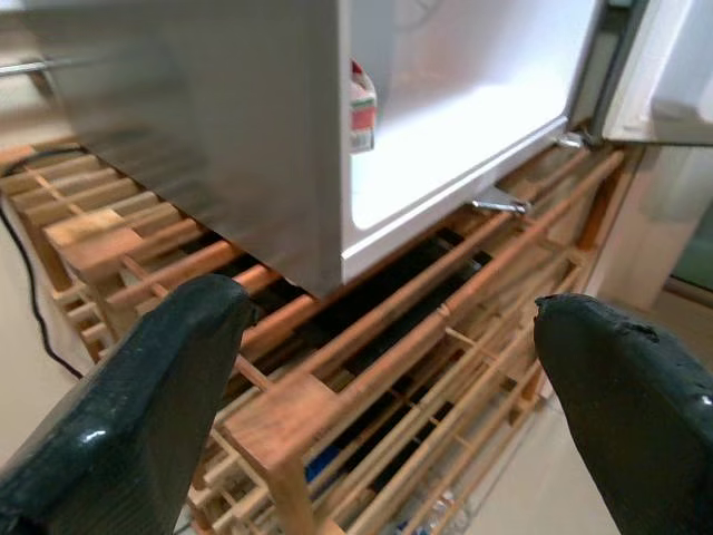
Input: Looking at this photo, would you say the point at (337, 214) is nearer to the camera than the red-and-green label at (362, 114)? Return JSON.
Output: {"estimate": true}
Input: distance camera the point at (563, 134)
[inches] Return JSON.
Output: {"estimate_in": 20.4}
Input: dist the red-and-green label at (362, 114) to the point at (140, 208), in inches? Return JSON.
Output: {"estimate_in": 8.6}
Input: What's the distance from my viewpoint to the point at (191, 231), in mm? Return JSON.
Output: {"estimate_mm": 381}
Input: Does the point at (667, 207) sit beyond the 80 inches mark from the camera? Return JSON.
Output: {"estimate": false}
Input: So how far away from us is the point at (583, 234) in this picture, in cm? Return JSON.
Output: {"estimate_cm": 70.2}
